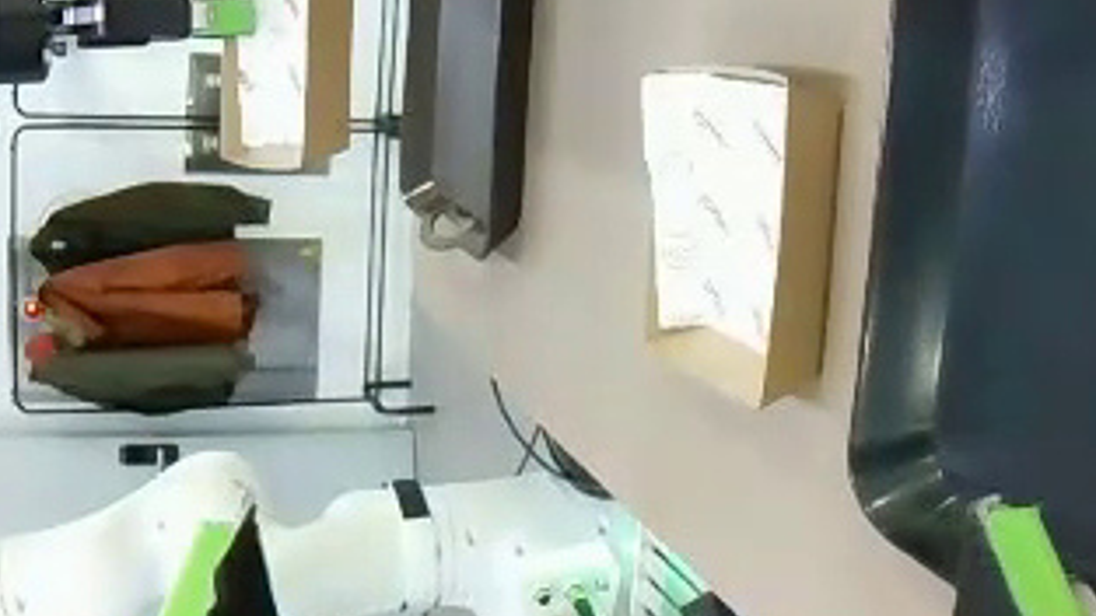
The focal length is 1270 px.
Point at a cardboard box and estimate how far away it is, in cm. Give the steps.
Position in the image: (768, 369)
Edge pixels: (742, 68), (742, 400)
Size in the image = 400 − 68 = 332 px
True size ≈ 15.6 cm
Depth = focal length × true size ÷ size in the image = 1270 × 15.6 ÷ 332 = 59.7 cm
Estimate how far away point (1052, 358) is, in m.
0.41
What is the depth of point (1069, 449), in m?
0.40
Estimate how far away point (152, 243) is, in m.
4.22
